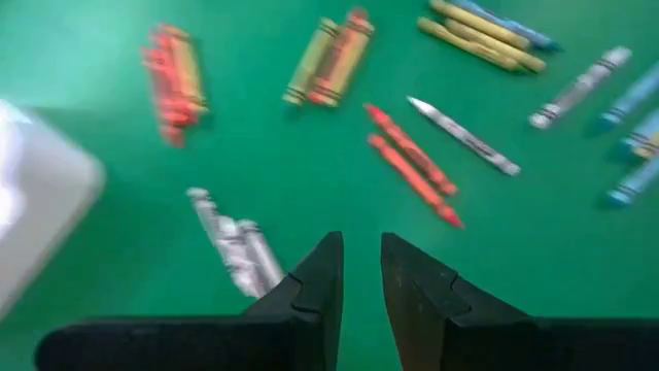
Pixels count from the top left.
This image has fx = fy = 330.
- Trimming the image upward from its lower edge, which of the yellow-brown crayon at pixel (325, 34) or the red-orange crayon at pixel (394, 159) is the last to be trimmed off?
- The yellow-brown crayon
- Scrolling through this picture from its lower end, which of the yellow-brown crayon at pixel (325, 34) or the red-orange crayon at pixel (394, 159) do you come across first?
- The red-orange crayon
